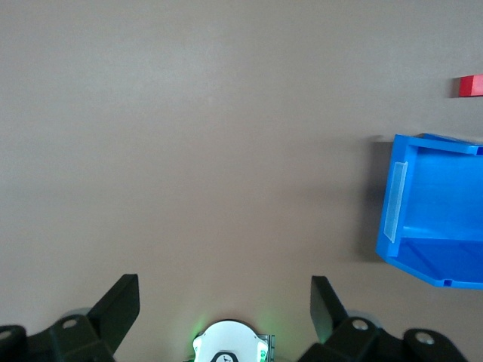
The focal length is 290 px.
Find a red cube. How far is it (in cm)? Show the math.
Position in the image: (472, 83)
Endpoints: (471, 75), (471, 96)
Apparent size = 96 - 75 = 21 px
Actual size ≈ 4.0 cm
Depth = focal length · actual size / apparent size = 290 · 4.0 / 21 = 55.2 cm
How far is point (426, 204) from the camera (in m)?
0.629
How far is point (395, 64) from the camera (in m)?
0.563
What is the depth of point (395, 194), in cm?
57.7
